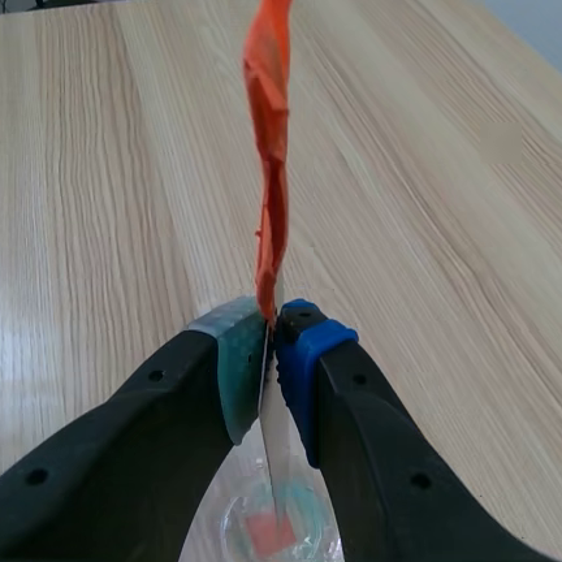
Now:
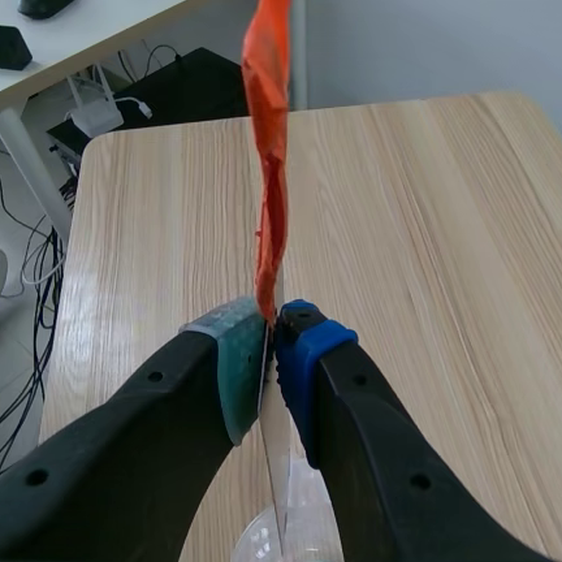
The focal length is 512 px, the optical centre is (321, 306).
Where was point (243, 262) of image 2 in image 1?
[127, 142]
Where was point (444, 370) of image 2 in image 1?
[399, 230]
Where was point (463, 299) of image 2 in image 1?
[408, 156]
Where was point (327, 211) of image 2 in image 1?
[228, 83]
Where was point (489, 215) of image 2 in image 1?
[421, 74]
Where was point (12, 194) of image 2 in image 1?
out of view
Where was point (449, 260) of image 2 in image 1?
[384, 120]
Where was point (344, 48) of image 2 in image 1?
out of view
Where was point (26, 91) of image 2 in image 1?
out of view
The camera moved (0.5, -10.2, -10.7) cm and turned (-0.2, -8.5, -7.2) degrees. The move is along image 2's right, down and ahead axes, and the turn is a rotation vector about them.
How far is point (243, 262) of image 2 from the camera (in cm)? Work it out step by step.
Same point in image 1: (127, 142)
Lens distortion: small
Corrected for the turn = (127, 142) rotated by (0.2, 8.5, 7.2) degrees = (230, 129)
Disparity in y = 129 − 262 = -133 px
Pixels from centre = 129 − 306 = -177 px
Depth = (focal length × move down − pixels from centre × move ahead) / disparity = (512 × (-10.2) − (-177) × (-10.7)) / (-133) = (-5222.4 − 1893.9) / (-133) = -7116.3 / (-133) = 53.5 cm
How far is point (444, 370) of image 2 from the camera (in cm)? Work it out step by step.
Same point in image 1: (399, 230)
Lens distortion: small
Corrected for the turn = (399, 230) rotated by (0.2, 8.5, 7.2) degrees = (489, 241)
Disparity in y = 241 − 370 = -129 px
Pixels from centre = 241 − 306 = -65 px
Depth = (focal length × move down − pixels from centre × move ahead) / disparity = (512 × (-10.2) − (-65) × (-10.7)) / (-129) = (-5222.4 − 695.5) / (-129) = -5917.9 / (-129) = 45.9 cm
